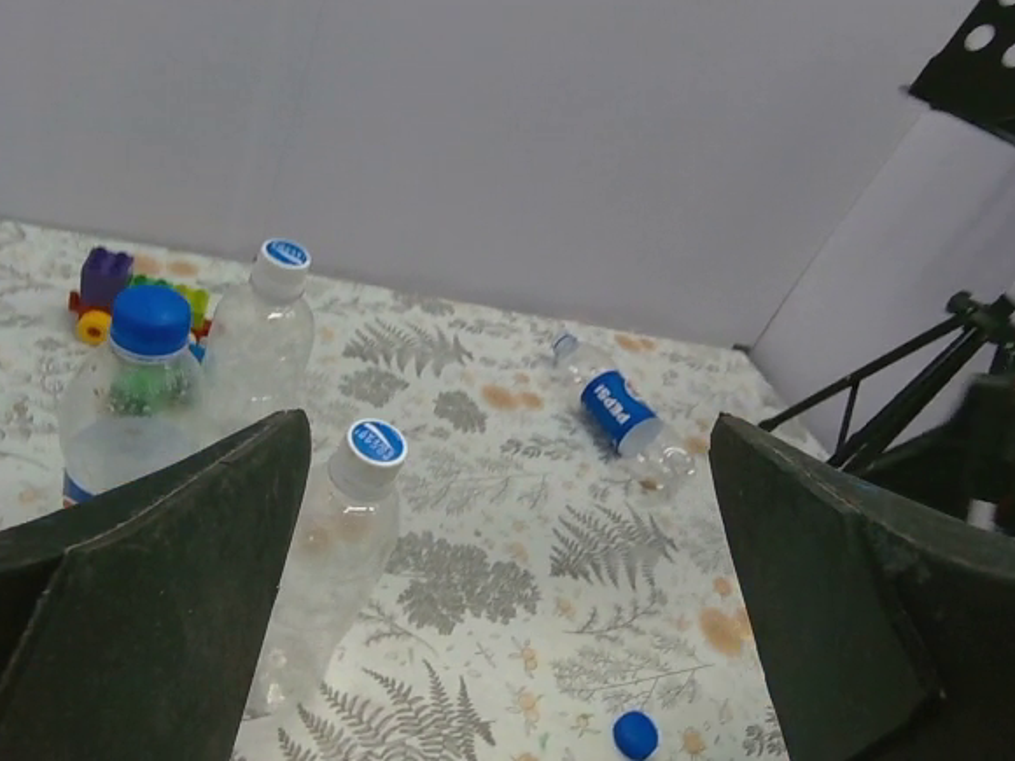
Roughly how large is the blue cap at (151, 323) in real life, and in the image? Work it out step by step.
Real size ~ 3.0 cm
Edge pixels: (151, 286), (151, 356)
Apparent size = 356 - 286 = 70 px
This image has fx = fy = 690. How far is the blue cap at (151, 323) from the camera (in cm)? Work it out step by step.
Distance = focal length * real size / apparent size = 690 * 3.0 / 70 = 29.6 cm
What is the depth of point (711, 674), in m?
0.557
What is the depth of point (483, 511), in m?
0.600
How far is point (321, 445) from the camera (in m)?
0.587
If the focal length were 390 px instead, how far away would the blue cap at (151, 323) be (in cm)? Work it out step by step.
Distance = focal length * real size / apparent size = 390 * 3.0 / 70 = 16.7 cm
